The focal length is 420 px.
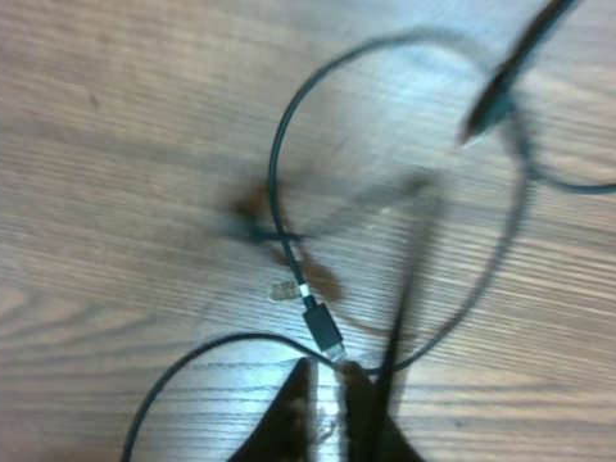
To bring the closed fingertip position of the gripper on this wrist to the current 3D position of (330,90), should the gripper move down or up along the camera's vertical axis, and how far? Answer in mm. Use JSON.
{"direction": "up", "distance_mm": 99}

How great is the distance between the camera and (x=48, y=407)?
0.249 metres

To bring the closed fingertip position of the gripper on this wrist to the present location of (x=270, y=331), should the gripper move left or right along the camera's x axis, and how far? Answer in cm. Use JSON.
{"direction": "left", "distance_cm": 2.5}

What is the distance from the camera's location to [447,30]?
7.17 inches

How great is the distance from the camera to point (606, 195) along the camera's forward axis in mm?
197

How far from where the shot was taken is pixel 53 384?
24.5cm

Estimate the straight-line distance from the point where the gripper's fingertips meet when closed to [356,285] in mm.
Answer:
124

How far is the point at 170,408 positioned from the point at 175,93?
0.175m

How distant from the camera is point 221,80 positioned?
194mm

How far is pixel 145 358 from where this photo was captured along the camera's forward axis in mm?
237

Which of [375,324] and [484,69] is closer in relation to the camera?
[484,69]

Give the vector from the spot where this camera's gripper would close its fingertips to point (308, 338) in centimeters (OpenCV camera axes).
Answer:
(-0.4, 2.4, 13.2)

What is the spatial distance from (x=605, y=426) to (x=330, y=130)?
0.233 meters

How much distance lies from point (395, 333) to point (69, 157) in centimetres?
18.7

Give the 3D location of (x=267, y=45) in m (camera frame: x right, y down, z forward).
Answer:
(-0.018, -0.084, 0.189)

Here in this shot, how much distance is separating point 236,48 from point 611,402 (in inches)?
10.92

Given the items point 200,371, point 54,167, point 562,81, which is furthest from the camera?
point 200,371

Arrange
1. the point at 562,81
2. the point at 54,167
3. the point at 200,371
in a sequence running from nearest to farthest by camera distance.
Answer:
1. the point at 562,81
2. the point at 54,167
3. the point at 200,371

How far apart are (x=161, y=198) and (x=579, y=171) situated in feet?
0.676

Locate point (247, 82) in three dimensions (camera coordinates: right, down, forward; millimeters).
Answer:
(-28, -68, 194)

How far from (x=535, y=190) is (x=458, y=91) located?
62 millimetres

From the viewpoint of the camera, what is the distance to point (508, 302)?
21.5 centimetres

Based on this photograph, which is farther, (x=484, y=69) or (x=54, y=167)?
(x=54, y=167)

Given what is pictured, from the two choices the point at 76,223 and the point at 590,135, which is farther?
the point at 76,223

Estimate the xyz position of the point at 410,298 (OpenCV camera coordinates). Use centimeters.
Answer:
(5.4, 3.6, 21.8)

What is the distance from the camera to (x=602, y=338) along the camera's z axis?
0.218m

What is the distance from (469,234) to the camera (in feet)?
0.677
